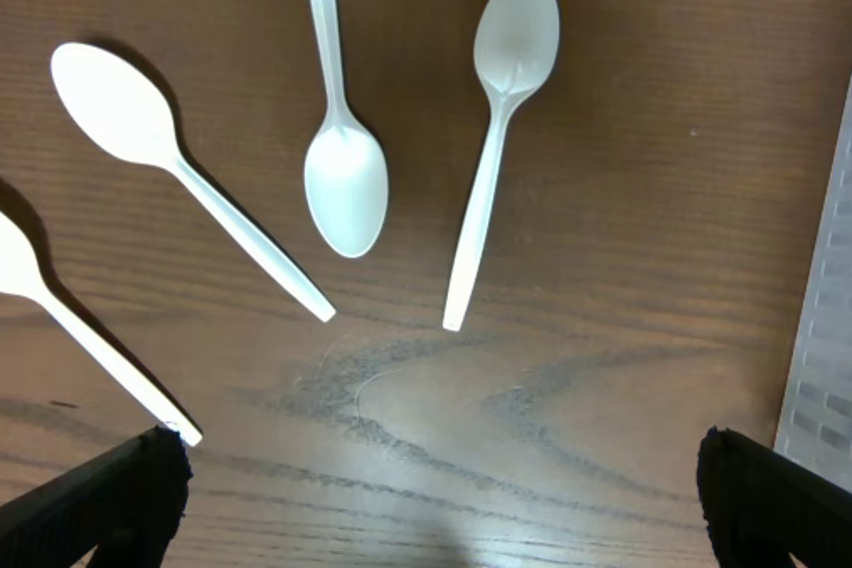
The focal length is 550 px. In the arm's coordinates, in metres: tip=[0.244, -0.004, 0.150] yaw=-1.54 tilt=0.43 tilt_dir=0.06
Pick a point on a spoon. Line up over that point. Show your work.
Spoon: pixel (117, 105)
Going straight down, the gripper lands at: (439, 329)
Offset right in the picture ≈ -0.148 m
Offset up in the picture ≈ 0.102 m
Picture right, in the arm's axes = (cos(yaw), sin(yaw)) = (cos(-1.54), sin(-1.54)) = (0.031, -1.000)
Picture up, in the arm's axes = (-sin(yaw), cos(yaw)) = (1.000, 0.031)
Move = offset right · picture right + offset up · picture up = -0.148 · (0.031, -1.000) + 0.102 · (1.000, 0.031) = (0.097, 0.151) m
Target = tip + move = (0.244, -0.004) + (0.097, 0.151) = (0.341, 0.147) m
Distance to move = √(0.097² + 0.151²) = 0.179 m
Lined up already (within 0.02 m)? 0.179 ≥ 0.02, so no
